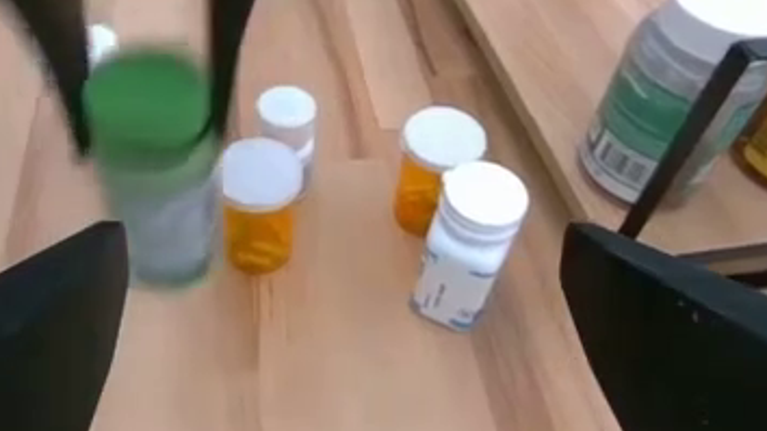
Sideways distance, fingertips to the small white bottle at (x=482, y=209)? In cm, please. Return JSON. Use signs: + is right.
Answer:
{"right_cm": 7.8}
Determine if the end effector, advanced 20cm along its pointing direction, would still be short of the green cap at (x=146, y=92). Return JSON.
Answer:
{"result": false}
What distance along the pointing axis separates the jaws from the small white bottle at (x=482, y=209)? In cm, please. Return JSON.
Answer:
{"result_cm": 19.5}
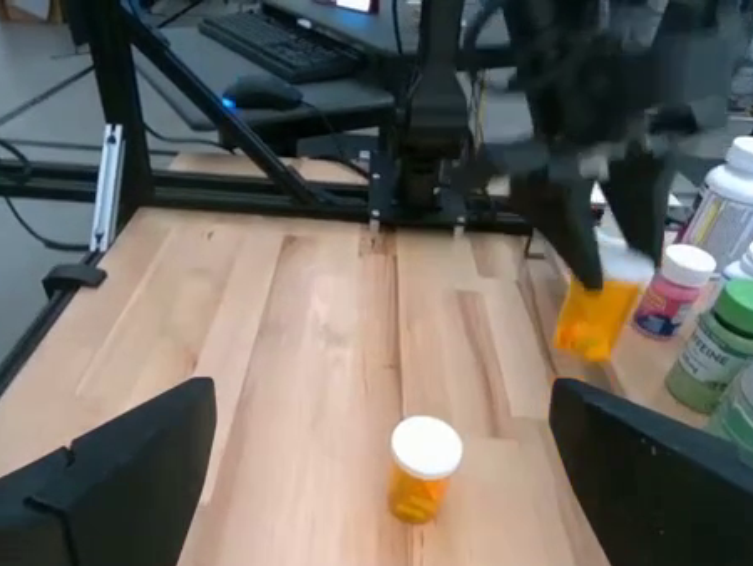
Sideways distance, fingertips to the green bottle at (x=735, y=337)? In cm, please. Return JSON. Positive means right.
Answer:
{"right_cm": 26.5}
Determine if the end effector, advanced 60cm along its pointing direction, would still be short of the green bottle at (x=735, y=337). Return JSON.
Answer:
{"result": false}
